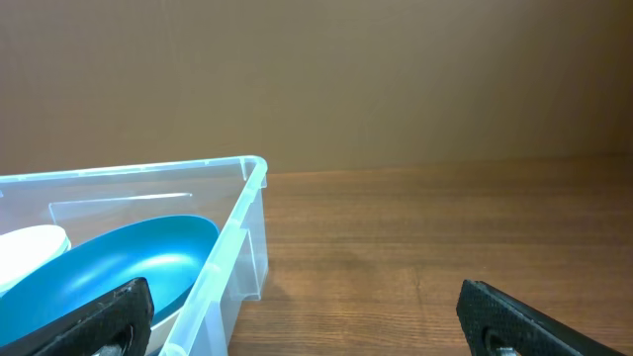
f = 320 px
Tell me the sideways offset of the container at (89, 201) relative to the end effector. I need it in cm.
28.1 cm left
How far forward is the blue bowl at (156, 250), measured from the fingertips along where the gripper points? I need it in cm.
23.1 cm
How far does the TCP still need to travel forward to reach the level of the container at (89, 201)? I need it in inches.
10.8 in
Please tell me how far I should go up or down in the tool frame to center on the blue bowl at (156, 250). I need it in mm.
163 mm down
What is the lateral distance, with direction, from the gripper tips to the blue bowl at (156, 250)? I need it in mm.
185 mm left
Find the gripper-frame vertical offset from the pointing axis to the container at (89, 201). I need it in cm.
12.1 cm down
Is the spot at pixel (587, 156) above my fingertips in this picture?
yes
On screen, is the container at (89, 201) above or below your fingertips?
above
